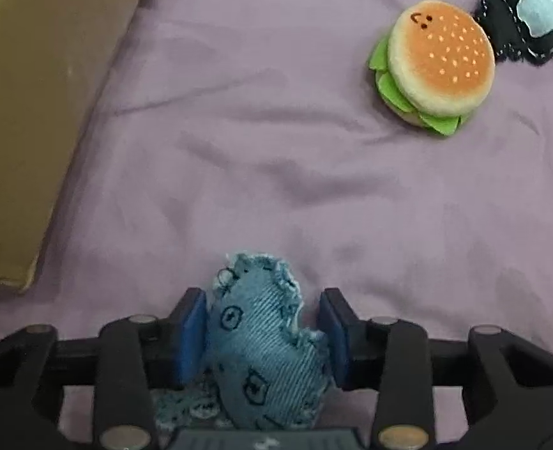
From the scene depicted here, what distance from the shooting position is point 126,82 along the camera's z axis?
0.18 meters

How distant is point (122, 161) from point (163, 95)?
3.1 centimetres

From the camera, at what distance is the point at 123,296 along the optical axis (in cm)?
15.8

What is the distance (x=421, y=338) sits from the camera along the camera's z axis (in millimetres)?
94

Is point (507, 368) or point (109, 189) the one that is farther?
point (109, 189)

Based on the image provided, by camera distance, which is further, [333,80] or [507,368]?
[333,80]

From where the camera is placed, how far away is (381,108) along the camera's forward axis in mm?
187

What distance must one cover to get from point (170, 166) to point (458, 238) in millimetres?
113

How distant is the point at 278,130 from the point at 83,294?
94 mm

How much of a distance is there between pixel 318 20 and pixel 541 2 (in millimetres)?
118

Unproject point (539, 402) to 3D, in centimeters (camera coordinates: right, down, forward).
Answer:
(4.3, 3.0, 6.6)

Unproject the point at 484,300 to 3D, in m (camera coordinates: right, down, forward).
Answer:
(0.080, 0.030, 0.170)

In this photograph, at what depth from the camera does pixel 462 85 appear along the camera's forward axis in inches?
6.74

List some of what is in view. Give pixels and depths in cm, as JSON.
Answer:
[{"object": "burger plush", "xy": [437, 68], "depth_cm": 17.1}, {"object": "black stitched cushion", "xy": [529, 10], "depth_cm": 19.6}, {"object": "cardboard box", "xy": [15, 119], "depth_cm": 10.4}, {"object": "small stuffed toy", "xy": [264, 349], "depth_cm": 12.4}]

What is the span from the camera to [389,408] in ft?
0.23

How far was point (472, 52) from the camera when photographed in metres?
0.17

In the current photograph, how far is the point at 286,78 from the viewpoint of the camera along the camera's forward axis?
0.609 feet

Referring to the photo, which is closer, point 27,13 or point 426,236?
point 27,13
